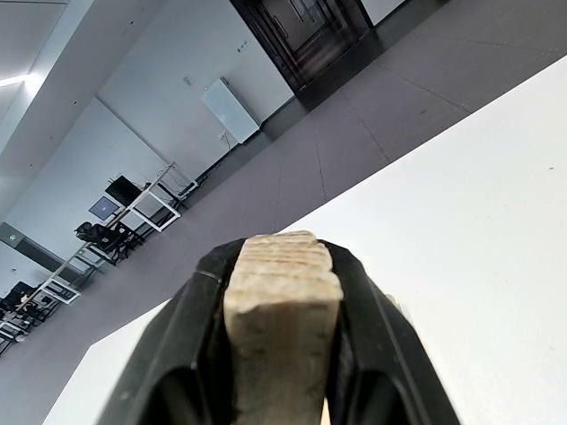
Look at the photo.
How far does pixel column 492, row 276 lie from the point of view of this shot? No need to be exact. Tell me briefly. -> Maybe 22 cm.
How far does pixel column 520, row 213 lie from the point of view of this shot? No need to be exact. Tell me briefly. -> Maybe 24 cm.
How far does pixel column 562, row 276 lie from the point of view of this shot? No need to be exact. Tell me briefly. -> Maybe 19 cm.
How far does pixel column 435, row 287 lie from the point of view of this shot? No need to be exact. Tell me briefly. -> Maybe 24 cm.
